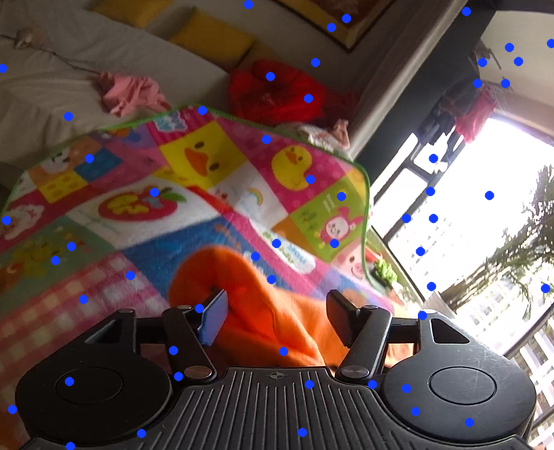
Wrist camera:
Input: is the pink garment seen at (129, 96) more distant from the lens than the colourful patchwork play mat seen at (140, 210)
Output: yes
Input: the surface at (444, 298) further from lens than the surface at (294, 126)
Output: yes
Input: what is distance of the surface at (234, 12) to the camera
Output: 104.1 centimetres
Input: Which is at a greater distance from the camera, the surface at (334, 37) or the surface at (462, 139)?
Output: the surface at (462, 139)
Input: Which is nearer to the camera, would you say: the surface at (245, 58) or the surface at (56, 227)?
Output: the surface at (56, 227)
